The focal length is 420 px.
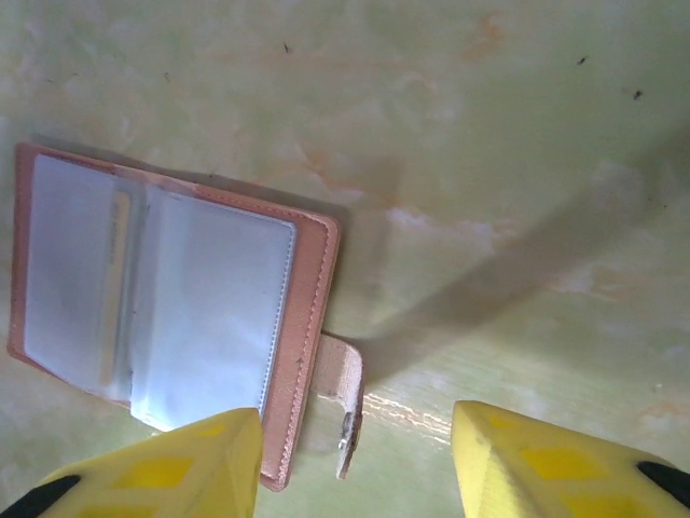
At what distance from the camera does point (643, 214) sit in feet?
0.368

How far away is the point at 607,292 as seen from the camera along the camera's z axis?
4.61 inches

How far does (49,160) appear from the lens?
0.624ft

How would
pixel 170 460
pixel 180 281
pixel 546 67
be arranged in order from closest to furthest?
1. pixel 170 460
2. pixel 546 67
3. pixel 180 281

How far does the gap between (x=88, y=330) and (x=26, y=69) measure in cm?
12.2

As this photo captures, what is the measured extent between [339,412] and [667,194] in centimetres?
12.1

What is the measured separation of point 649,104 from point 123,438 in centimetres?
23.7

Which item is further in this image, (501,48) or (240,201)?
(240,201)

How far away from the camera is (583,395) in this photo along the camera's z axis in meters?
0.122

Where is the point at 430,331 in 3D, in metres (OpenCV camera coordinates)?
(0.027, 0.023, 0.136)

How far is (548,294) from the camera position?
4.83 inches

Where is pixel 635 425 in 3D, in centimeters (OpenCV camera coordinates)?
(8.2, 4.7, 11.8)

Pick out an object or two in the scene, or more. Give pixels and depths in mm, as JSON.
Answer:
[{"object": "holder", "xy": [216, 302], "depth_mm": 160}, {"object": "narrow tan strip", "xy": [113, 286], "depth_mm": 184}]

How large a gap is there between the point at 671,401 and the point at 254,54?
6.65 inches

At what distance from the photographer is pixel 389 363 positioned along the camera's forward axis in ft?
0.467

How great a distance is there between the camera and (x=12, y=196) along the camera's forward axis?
0.663ft

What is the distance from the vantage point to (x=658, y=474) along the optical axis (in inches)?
2.38

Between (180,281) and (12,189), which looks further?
(12,189)
